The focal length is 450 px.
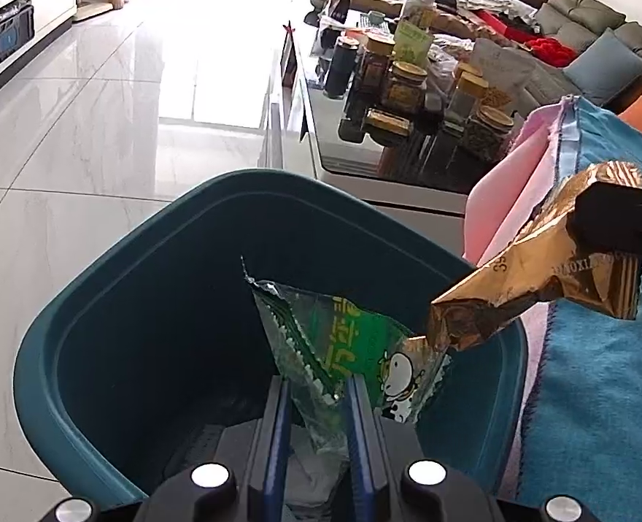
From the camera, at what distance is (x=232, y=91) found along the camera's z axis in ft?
5.652

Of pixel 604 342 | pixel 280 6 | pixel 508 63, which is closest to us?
pixel 604 342

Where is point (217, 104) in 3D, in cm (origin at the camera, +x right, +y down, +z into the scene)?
(-39.7, -60.3, 161.8)

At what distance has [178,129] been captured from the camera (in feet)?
4.678

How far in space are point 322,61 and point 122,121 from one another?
73.4 centimetres

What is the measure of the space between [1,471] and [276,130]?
1.355 metres

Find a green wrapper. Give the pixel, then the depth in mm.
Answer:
(346,358), 131 mm

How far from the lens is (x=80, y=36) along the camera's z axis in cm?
189.6

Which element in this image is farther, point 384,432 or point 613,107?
point 613,107

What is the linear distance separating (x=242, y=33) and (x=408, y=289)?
246.0cm

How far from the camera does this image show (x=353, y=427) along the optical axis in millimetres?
96

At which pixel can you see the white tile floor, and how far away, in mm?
[33, 182], 1083 mm

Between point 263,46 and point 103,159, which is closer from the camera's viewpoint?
point 103,159

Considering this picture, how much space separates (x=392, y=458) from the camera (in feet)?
0.270

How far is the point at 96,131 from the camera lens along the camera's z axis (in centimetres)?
132.2

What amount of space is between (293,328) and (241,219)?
4.90 inches

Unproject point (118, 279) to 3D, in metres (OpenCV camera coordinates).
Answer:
(-0.092, 0.008, 0.189)

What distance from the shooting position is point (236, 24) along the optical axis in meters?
2.381

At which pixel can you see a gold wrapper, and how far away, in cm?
(537,269), 12.7 cm

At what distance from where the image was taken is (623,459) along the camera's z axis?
0.111m
